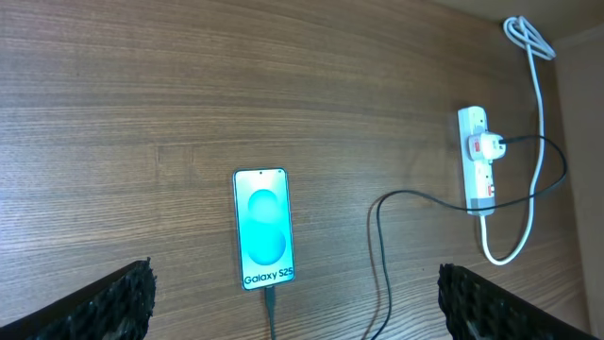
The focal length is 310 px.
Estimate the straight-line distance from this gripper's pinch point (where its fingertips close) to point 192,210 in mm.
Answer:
289

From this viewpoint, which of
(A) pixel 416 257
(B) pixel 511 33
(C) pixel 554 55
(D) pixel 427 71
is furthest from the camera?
(C) pixel 554 55

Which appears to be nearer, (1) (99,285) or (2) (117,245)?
(1) (99,285)

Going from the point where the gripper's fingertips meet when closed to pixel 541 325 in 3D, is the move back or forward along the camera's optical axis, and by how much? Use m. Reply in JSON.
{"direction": "back", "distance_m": 0.035}

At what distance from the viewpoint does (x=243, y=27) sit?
406 millimetres

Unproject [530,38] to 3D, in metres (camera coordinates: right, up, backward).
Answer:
(0.550, 0.320, -0.729)

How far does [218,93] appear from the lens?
38.2 centimetres

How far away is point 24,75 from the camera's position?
0.296 metres

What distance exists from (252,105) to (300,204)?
0.147 meters

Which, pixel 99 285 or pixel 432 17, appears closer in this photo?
pixel 99 285

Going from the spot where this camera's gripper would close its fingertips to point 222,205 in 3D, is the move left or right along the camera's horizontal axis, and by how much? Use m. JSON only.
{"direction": "left", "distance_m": 0.096}

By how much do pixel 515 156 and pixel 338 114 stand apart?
474mm

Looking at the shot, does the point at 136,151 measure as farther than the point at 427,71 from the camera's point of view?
No

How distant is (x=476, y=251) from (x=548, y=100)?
0.481 m

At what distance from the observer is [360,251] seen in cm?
45.6

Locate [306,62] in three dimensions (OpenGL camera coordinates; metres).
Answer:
(0.005, 0.158, -0.446)

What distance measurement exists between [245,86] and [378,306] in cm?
37.4

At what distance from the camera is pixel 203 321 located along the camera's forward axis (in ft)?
1.139

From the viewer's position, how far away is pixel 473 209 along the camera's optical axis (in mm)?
568

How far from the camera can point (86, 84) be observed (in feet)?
1.045

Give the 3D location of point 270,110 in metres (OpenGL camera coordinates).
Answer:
(-0.043, 0.081, -0.412)

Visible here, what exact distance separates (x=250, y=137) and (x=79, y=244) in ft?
0.707

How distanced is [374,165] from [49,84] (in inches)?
16.43

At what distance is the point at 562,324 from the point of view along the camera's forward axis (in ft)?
0.200

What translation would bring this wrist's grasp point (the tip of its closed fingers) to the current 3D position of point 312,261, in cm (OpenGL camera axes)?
(1.5, -8.9, -32.3)

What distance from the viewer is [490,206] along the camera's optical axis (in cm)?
57.3

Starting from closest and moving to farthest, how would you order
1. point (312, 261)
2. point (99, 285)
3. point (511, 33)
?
point (99, 285) < point (312, 261) < point (511, 33)
